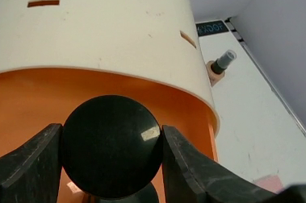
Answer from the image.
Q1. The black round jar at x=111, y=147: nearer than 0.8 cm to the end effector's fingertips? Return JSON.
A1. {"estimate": false}

